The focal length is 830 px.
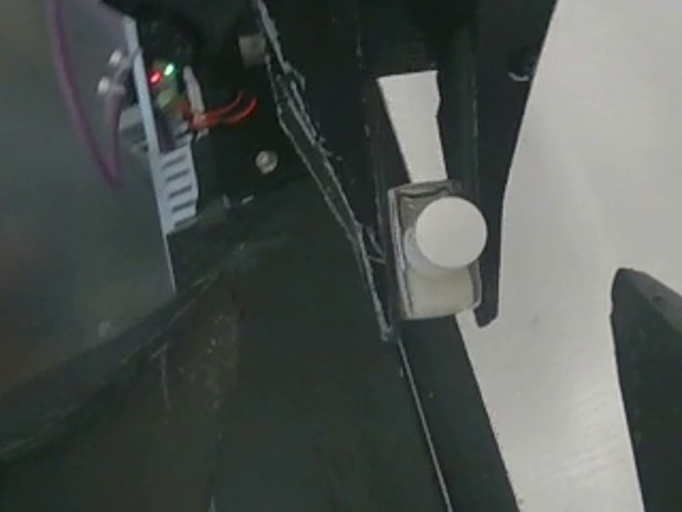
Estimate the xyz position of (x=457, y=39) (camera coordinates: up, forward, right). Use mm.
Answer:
(52, 194, 28)

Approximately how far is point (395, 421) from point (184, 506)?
0.373 metres

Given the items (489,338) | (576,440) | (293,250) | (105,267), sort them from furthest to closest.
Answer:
(105,267) → (293,250) → (489,338) → (576,440)

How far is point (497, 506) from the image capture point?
455mm

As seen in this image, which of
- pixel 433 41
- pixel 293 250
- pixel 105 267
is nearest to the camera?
pixel 433 41

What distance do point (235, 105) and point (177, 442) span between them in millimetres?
471

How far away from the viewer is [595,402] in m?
0.450

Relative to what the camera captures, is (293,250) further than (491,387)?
Yes

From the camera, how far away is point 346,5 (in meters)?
0.170

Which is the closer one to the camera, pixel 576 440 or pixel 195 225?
pixel 576 440

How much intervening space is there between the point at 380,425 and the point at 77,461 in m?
0.412

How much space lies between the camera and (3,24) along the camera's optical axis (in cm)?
66.4

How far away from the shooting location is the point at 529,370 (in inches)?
18.37

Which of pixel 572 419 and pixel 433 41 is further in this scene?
pixel 572 419

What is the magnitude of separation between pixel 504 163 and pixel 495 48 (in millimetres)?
33

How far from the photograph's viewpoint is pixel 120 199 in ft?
1.918

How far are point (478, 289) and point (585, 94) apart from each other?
0.323 metres

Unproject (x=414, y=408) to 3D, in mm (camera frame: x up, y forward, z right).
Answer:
(-87, 485, 43)

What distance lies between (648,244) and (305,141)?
0.289m

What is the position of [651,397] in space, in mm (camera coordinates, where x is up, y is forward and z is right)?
(-21, 119, 45)

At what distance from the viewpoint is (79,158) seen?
0.605 metres

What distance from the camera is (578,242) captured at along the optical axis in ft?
1.558

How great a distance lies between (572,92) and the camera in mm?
501
